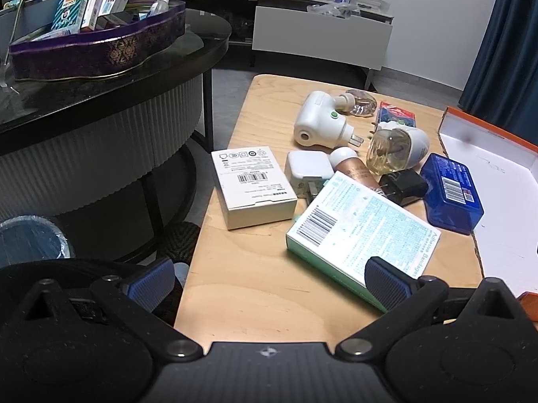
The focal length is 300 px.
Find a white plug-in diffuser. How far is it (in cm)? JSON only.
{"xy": [319, 120], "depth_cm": 31.1}
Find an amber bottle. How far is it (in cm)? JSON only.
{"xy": [395, 148], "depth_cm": 30.0}
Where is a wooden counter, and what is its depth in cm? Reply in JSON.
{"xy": [248, 278], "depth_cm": 21.2}
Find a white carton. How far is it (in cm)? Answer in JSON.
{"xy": [252, 185], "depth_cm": 24.4}
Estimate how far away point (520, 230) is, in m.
0.276
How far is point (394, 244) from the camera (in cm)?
19.5
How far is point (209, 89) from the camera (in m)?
0.769
